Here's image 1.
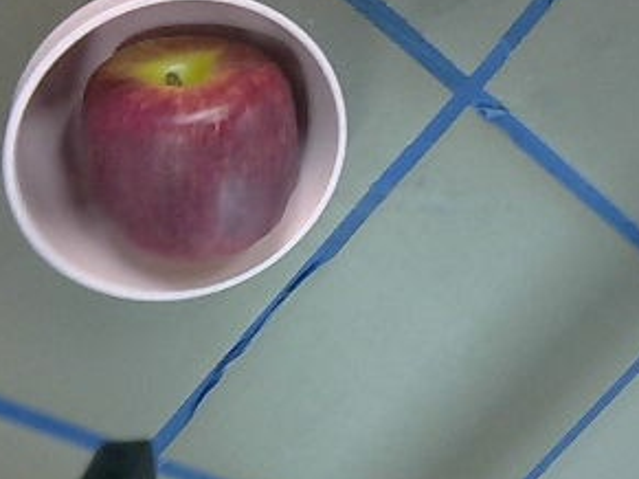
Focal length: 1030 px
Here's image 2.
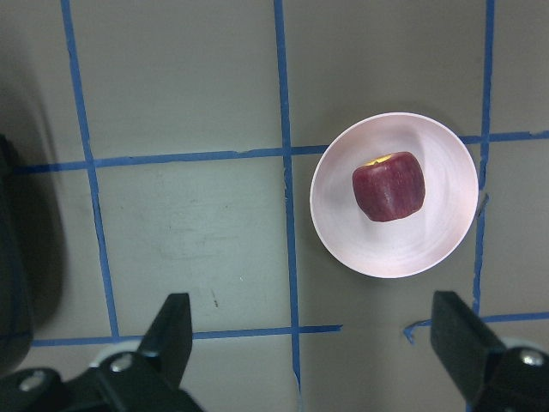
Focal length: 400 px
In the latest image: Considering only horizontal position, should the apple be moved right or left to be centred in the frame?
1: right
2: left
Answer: 2
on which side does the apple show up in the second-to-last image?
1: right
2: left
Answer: 2
